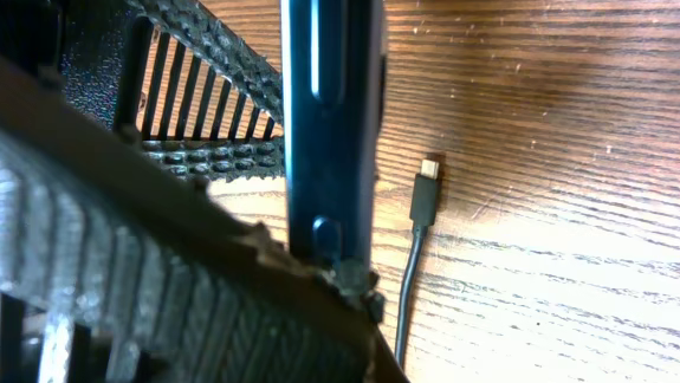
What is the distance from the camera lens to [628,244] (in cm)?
12.6

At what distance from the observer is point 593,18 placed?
4.47 inches

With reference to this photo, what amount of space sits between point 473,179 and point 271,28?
124mm

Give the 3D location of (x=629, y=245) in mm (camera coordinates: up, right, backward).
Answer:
(-18, 95, -126)

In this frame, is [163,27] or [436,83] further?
[436,83]

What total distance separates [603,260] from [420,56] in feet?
0.32

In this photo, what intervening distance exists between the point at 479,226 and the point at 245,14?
15.9cm

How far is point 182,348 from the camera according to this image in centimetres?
3.3

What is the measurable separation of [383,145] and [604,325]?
10.8 centimetres

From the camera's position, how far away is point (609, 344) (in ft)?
0.46

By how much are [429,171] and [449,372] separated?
0.10 metres

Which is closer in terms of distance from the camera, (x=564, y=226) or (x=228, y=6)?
(x=564, y=226)

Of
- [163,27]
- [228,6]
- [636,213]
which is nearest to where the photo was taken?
[163,27]

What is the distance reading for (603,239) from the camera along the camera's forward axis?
130mm

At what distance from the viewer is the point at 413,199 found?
0.16 meters

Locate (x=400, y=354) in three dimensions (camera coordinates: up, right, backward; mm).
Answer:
(-84, 31, -201)

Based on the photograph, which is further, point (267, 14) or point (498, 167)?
point (267, 14)

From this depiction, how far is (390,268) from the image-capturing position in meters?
0.19

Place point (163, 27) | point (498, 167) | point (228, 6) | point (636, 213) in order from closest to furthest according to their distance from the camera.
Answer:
point (163, 27) → point (636, 213) → point (498, 167) → point (228, 6)

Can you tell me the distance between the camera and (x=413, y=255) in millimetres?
173

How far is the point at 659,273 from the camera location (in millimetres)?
123

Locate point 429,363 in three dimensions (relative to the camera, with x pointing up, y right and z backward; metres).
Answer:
(-0.086, 0.045, -0.194)

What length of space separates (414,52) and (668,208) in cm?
9.9
